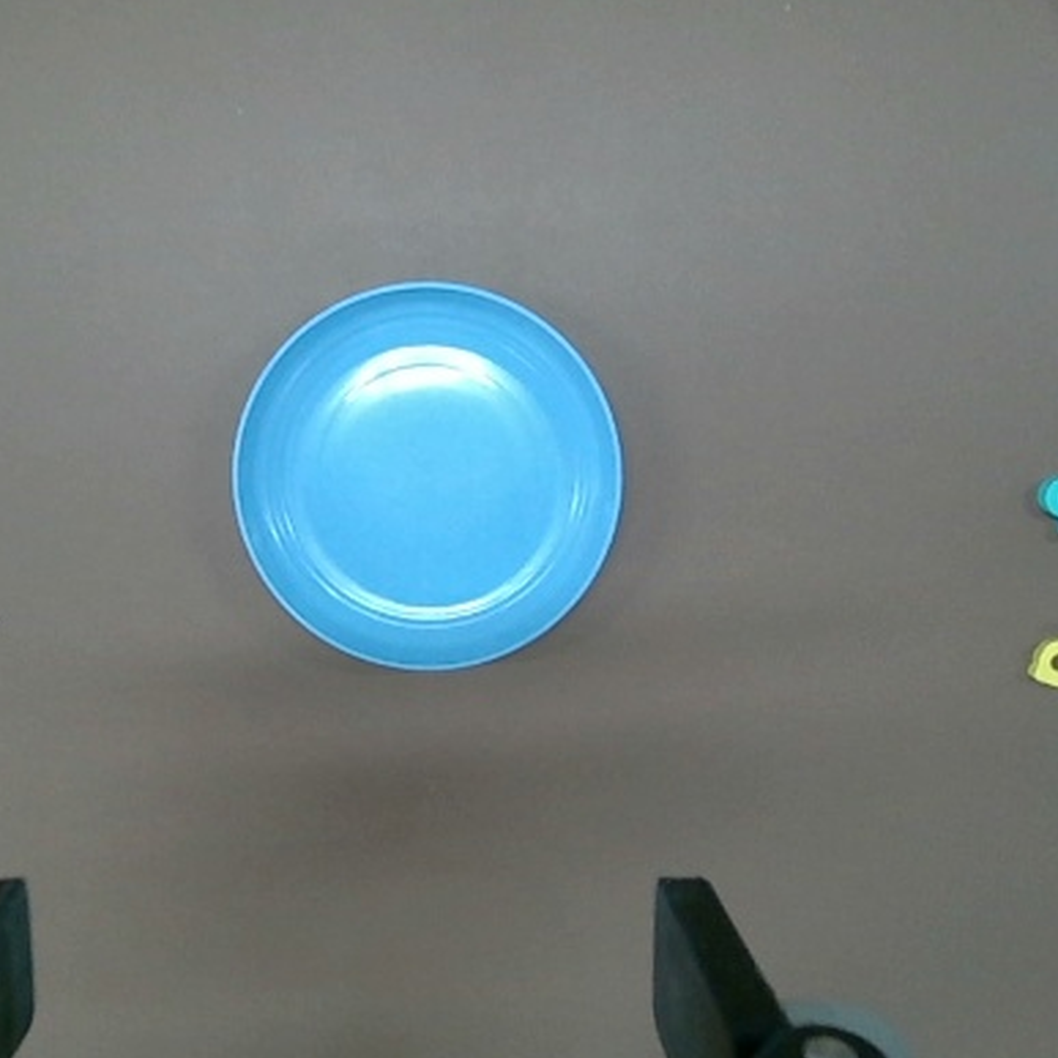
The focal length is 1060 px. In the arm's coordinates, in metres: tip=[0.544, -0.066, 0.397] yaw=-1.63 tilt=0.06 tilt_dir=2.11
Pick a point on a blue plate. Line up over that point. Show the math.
Blue plate: pixel (430, 477)
Going straight down, the gripper lands at: (429, 527)
Gap right in the picture ~ 0.001 m
Gap up in the picture ~ 0.027 m
Picture right, in the arm's axes = (cos(yaw), sin(yaw)) = (cos(-1.63), sin(-1.63)) = (-0.059, -0.998)
Picture up, in the arm's axes = (-sin(yaw), cos(yaw)) = (0.998, -0.059)
Move = gap right * picture right + gap up * picture up = 0.001 * (-0.059, -0.998) + 0.027 * (0.998, -0.059) = (0.027, -0.003) m
New position = tip + move = (0.544, -0.066) + (0.027, -0.003) = (0.571, -0.069) m
Distance to move = sqrt(0.027**2 + (-0.003)**2) = 0.027 m
Lined up before the move (within 0.02 m)? 0.027 >= 0.02, so no
